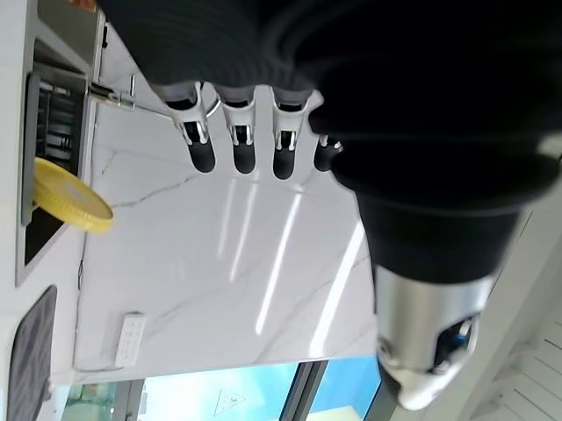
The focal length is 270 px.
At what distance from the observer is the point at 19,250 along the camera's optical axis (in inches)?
15.62

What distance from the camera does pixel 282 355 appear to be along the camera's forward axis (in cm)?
127.9

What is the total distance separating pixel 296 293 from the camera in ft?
3.92

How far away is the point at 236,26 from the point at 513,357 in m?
2.51

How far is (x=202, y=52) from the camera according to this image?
6.1 cm

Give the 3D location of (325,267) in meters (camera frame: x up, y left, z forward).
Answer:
(-0.190, -0.176, 1.207)

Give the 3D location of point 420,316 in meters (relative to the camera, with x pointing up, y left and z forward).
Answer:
(-0.021, -0.032, 0.064)

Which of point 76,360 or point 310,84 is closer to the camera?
point 310,84

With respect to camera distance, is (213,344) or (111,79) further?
(213,344)

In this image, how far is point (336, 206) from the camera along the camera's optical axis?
3.691 feet

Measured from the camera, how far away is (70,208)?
477mm

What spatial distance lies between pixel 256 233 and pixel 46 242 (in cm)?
63.2

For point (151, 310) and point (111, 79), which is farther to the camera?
point (151, 310)

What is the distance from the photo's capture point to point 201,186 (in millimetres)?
924

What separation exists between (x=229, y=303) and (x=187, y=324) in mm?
178

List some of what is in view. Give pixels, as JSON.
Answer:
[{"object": "plate", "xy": [72, 196]}]

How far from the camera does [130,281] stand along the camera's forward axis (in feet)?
3.09

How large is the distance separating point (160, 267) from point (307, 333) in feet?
2.40
